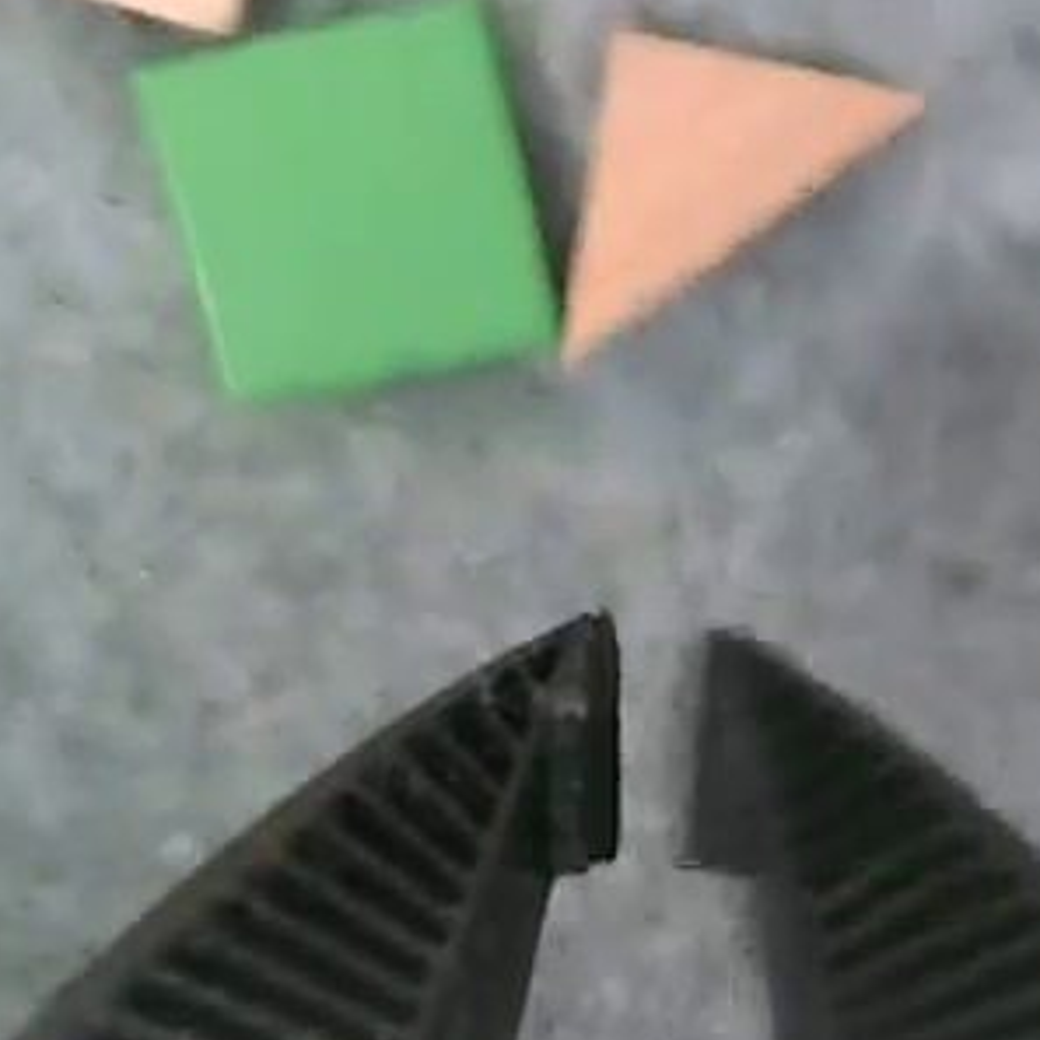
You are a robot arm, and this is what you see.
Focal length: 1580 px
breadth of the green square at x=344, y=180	34 mm
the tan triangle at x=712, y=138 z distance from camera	163 mm
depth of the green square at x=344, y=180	159 mm
